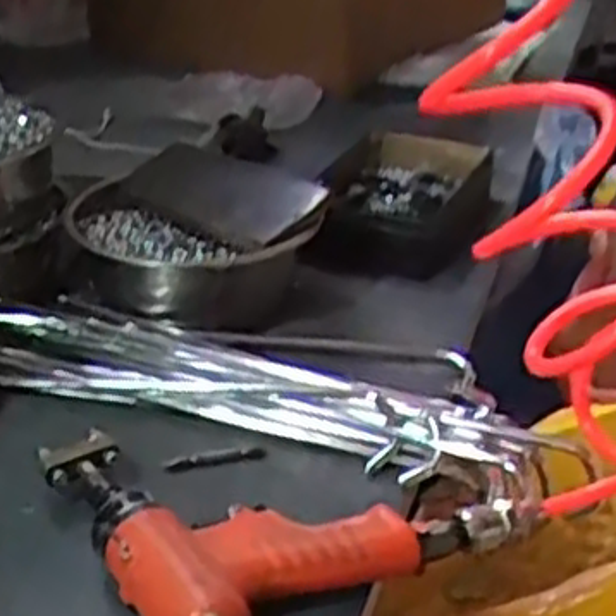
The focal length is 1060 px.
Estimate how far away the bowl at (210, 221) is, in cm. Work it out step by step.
Edges: (66, 208), (293, 268)
Physical size ~ 17.9 cm
Size in pixels = sqrt((293 - 66)**2 + (268 - 208)**2) = 235 px
Depth = focal length * physical size / size in pixels = 1060 * 17.9 / 235 = 80.7 cm
